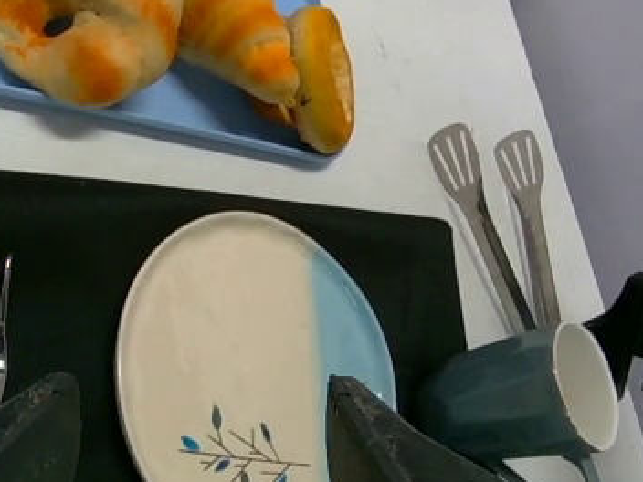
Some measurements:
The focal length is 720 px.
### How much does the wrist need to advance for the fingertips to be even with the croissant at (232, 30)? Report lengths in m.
0.315

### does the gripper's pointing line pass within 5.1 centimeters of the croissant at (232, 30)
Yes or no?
No

